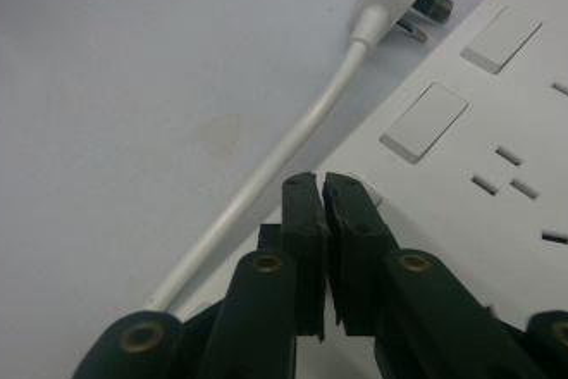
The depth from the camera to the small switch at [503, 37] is 13 centimeters.
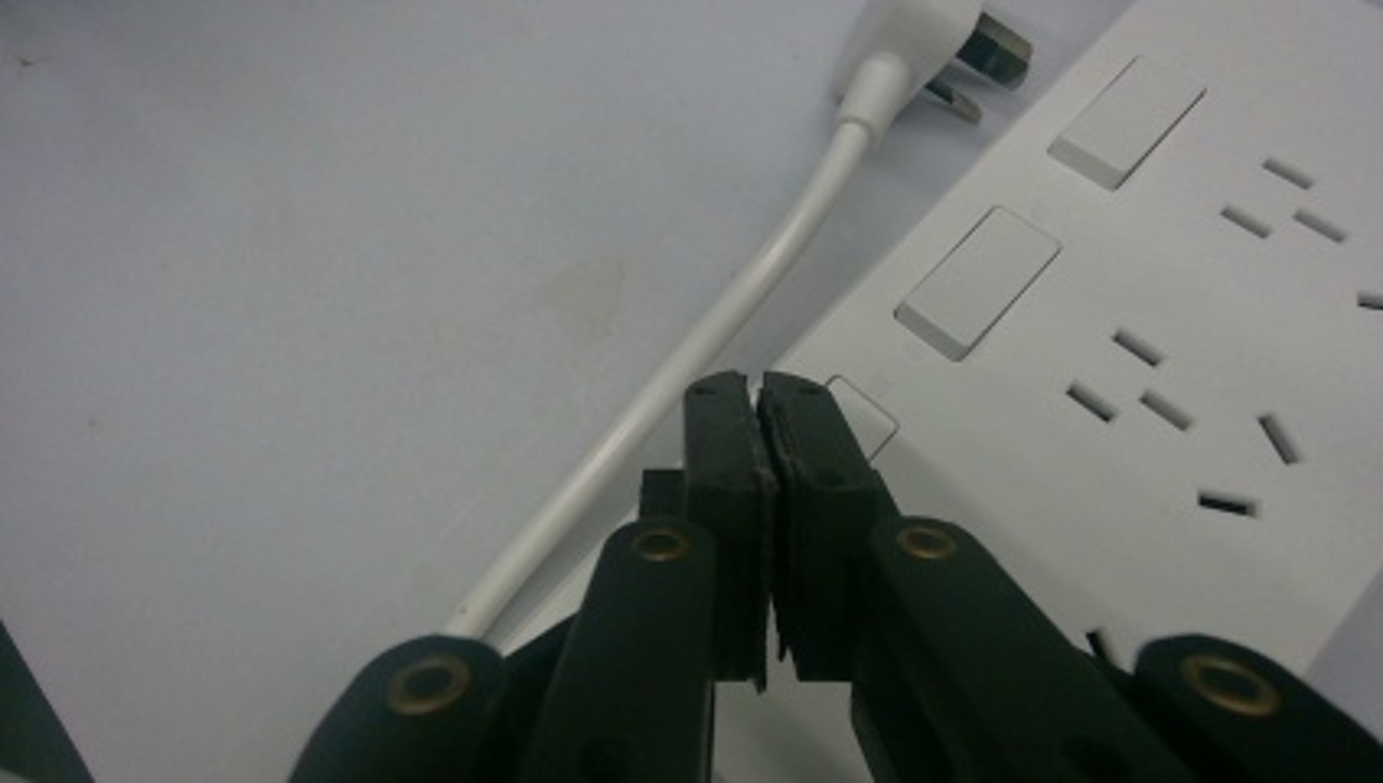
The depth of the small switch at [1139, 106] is 13 centimeters.
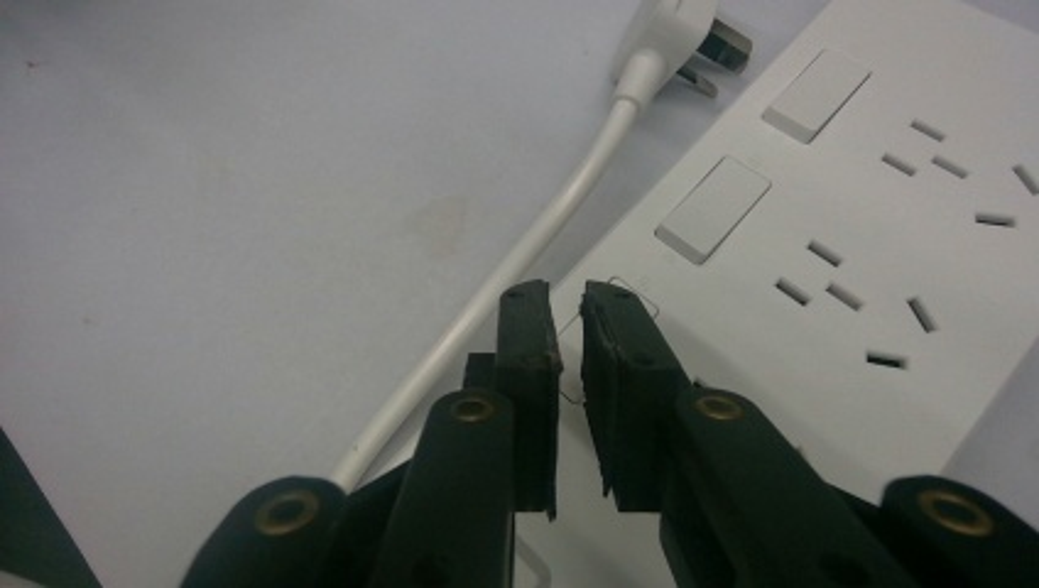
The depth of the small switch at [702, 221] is 13 centimeters.
